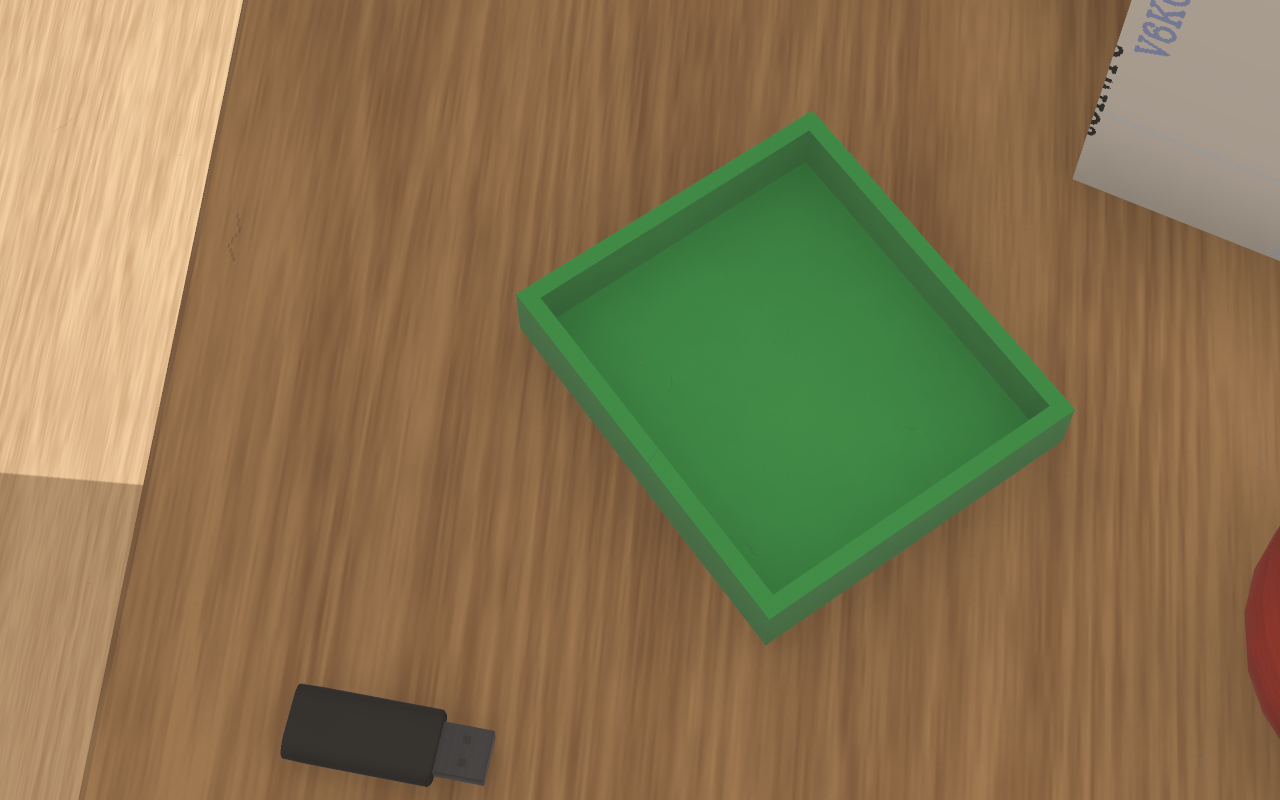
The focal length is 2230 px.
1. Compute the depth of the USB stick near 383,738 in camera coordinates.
19.8 in
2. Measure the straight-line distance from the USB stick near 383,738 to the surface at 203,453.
3.5 in
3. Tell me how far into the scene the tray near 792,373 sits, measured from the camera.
21.6 in
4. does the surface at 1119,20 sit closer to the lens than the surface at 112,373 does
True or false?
true
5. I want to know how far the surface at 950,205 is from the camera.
22.5 in
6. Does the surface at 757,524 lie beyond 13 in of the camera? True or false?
true
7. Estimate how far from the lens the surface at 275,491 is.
21.2 in
